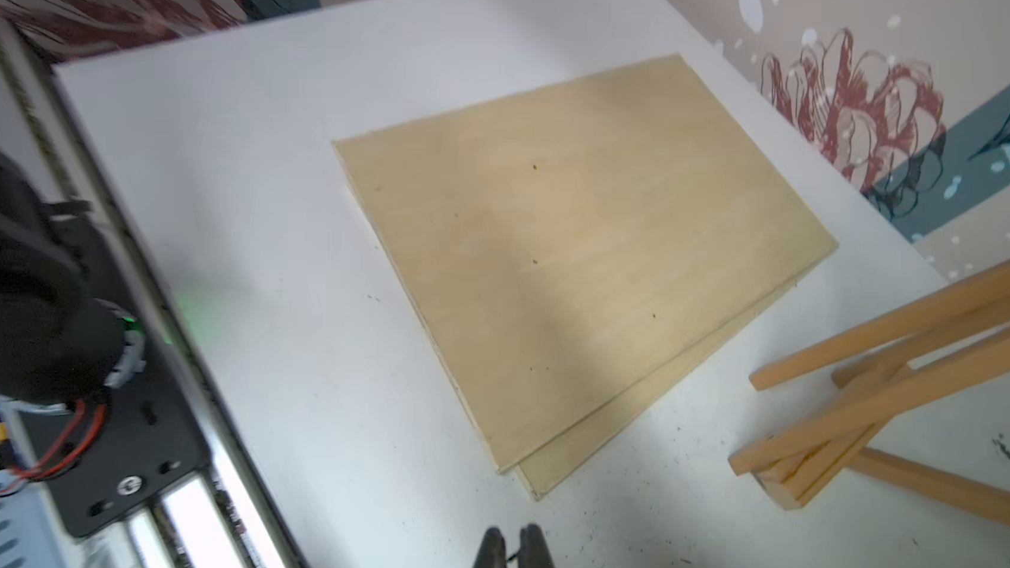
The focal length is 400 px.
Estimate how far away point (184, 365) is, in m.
0.27
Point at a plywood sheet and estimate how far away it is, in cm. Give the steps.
Pixel: (585, 219)
Edges: (497, 100), (669, 360)
Span in pixels = √((669 - 497)² + (360 - 100)²) = 312 px
True span ≈ 29.7 cm
Distance = focal length · true span / span in pixels = 400 · 29.7 / 312 = 38.1 cm
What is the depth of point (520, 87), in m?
0.45
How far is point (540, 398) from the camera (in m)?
0.31
